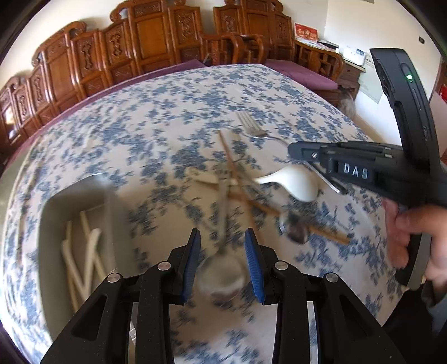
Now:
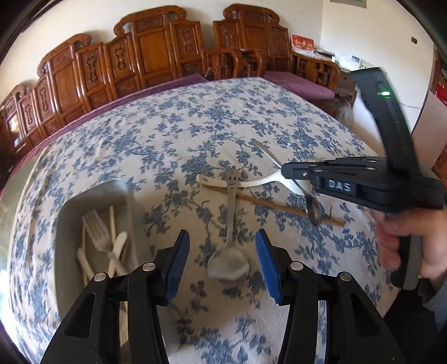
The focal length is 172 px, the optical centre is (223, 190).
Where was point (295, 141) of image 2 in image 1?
[298, 132]
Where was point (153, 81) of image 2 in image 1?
[149, 66]
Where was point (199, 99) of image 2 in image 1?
[195, 84]
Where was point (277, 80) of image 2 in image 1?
[279, 68]
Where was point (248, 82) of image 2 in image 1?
[248, 68]
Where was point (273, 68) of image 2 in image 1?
[274, 56]
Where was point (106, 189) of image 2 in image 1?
[87, 186]
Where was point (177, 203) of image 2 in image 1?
[165, 199]
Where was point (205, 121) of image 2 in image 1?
[200, 107]
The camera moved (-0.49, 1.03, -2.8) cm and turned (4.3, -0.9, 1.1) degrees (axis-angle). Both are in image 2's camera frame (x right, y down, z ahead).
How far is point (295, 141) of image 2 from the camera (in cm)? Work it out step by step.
Match in image 1: (298, 132)
Lens distortion: too large to triangulate
Depth by eye ≈ 31.3 cm
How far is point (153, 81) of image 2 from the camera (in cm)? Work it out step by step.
Match in image 1: (149, 66)
Lens distortion: too large to triangulate
Depth by eye ≈ 94.7 cm
